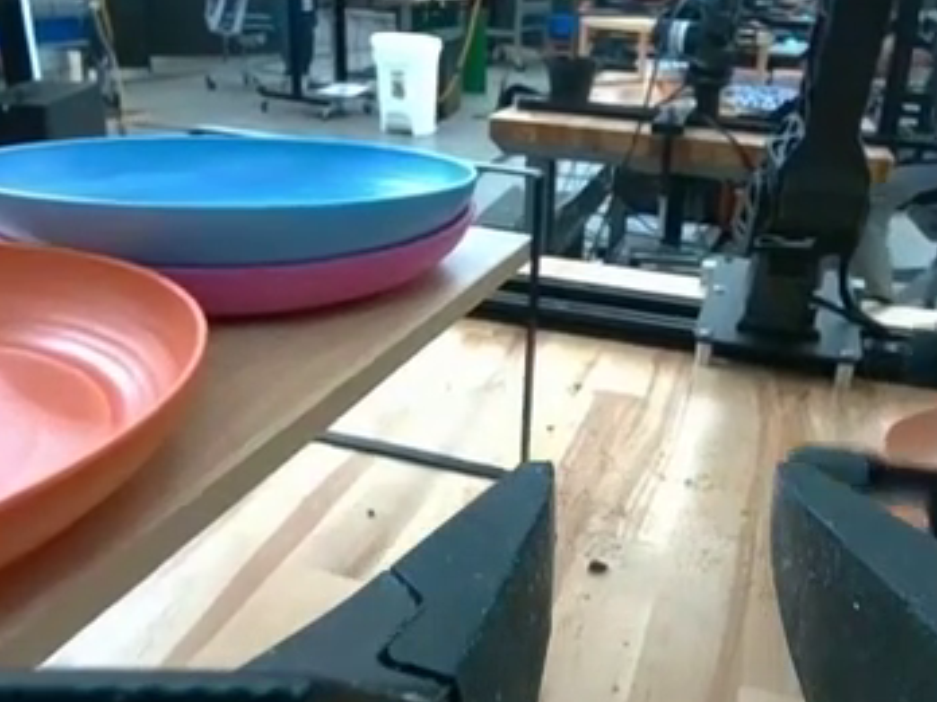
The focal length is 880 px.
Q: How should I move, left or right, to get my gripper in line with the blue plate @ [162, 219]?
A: Left.
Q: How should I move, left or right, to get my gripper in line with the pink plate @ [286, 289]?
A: Left.
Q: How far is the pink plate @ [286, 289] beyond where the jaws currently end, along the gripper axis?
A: About 19.3 centimetres.
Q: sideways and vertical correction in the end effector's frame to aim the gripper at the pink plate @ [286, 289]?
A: Left: 11.7 centimetres / down: 2.6 centimetres.
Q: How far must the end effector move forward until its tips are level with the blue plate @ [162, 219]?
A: About 17.8 centimetres.
